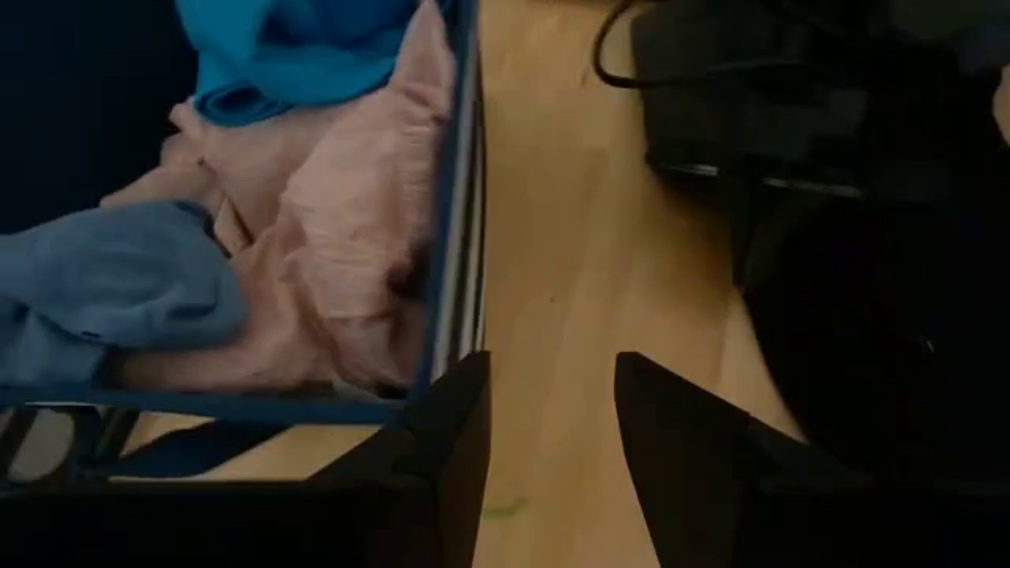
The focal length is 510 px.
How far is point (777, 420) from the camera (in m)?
0.387
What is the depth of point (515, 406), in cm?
41.3
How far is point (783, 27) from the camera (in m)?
0.364
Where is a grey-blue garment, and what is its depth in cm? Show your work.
Position in the image: (117, 276)
Opposite edges: (84, 212), (123, 347)
Size in pixels = sqrt((123 - 84)^2 + (347 - 212)^2) = 141 px
Real size: about 6.6 cm
Depth = focal length * real size / size in pixels = 510 * 6.6 / 141 = 23.9 cm
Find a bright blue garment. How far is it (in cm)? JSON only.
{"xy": [292, 52], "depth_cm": 27.7}
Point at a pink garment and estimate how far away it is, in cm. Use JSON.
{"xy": [313, 180], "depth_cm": 24.2}
